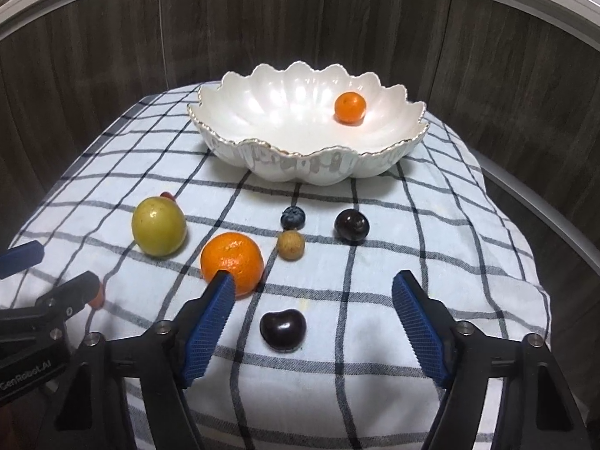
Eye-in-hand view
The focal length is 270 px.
* **width (the small orange at column 351, row 108):** 4.5 centimeters
* **more distant: the blueberry at column 293, row 217 or the dark cherry at column 282, row 330:** the blueberry
* **range the dark cherry at column 282, row 330 to the white scalloped bowl at column 309, row 161:** 12.7 centimeters
* **far object the yellow-green fruit at column 160, row 226 vs the dark plum at column 351, row 226:** the dark plum
* **the small tan fruit at column 291, row 245 range from camera:** 19.6 centimeters
* **the white scalloped bowl at column 309, row 161 depth (from camera):** 21.0 centimeters
